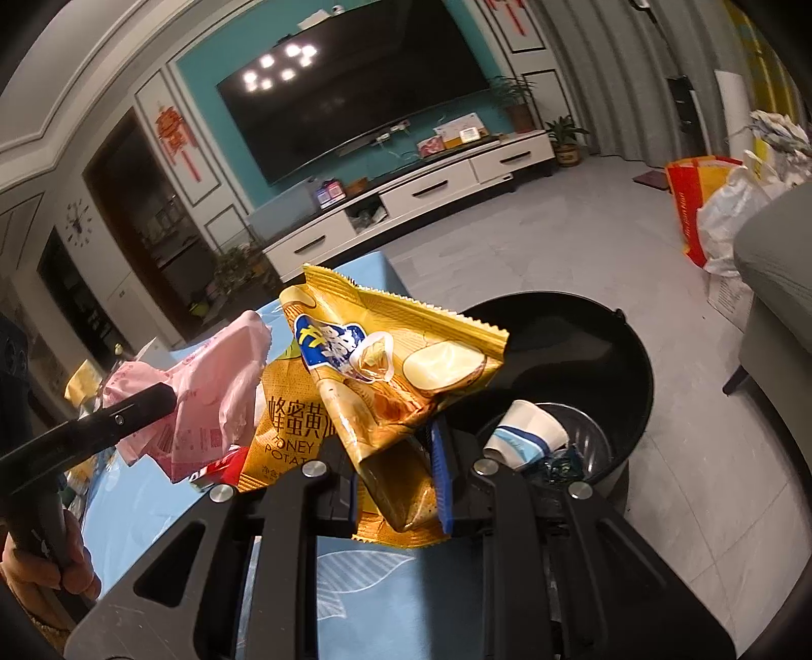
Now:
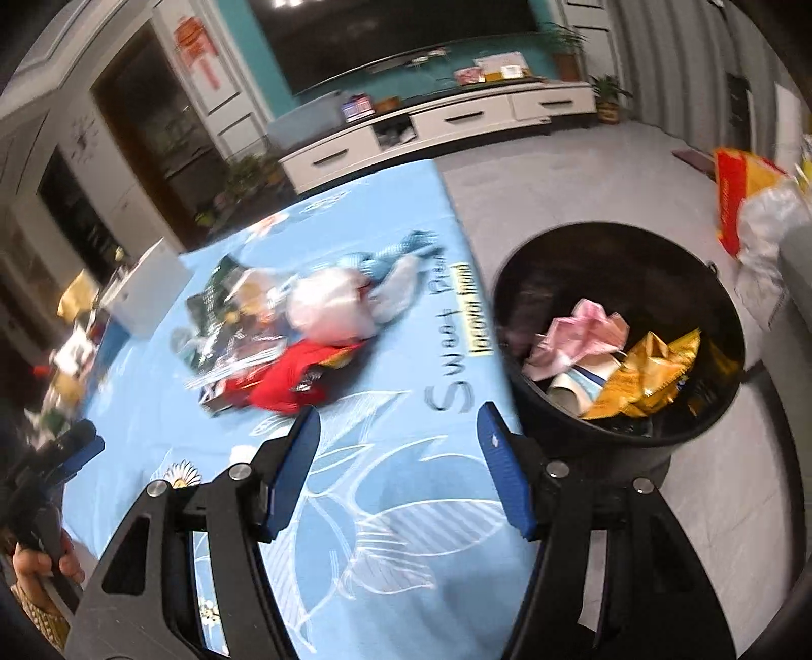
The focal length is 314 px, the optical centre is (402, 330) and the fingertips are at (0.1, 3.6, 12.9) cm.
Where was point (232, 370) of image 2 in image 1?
[210, 455]
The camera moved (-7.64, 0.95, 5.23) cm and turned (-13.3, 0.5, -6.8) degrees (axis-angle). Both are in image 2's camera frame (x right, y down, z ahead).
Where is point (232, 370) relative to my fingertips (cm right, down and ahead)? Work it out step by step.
Match in image 1: (210, 455)
Lens distortion: too large to triangulate
Depth by eye ≈ 23.3 cm
Right of the camera ≈ -14.2 cm
Down from the camera ≈ 3.3 cm
Offset = (right, down, depth) - fingertips = (-14.2, 3.3, 23.3) - (0.1, 3.6, 12.9) = (-14.3, -0.3, 10.4) cm
Would closing now pinch that exact spot? no
